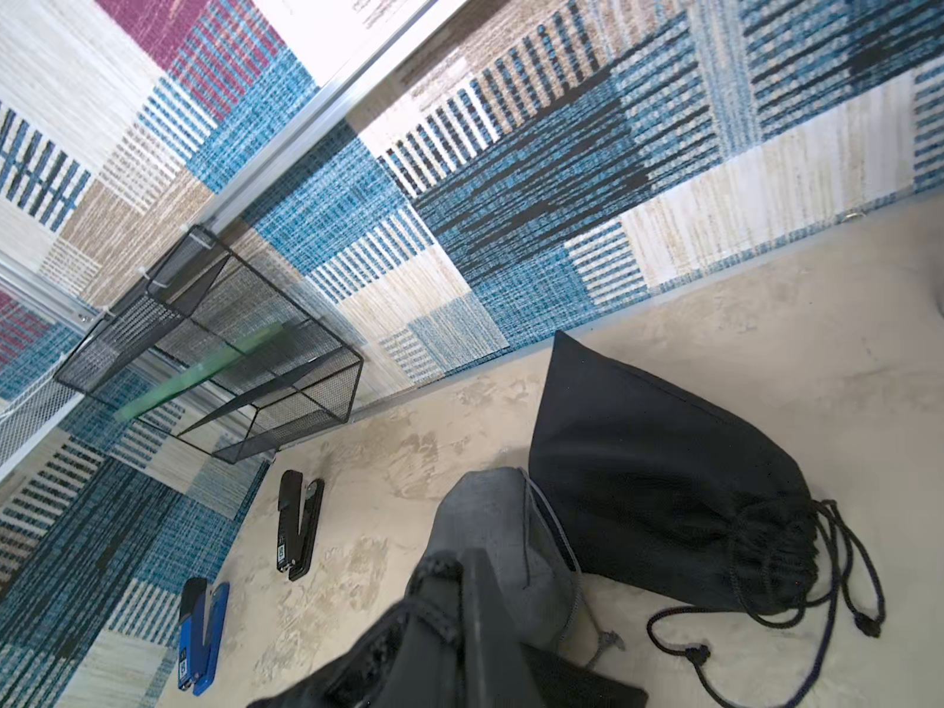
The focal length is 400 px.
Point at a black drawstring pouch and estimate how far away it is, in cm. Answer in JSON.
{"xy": [691, 514], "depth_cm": 28.4}
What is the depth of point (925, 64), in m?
0.344
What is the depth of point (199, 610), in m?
0.619
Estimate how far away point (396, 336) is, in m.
0.668
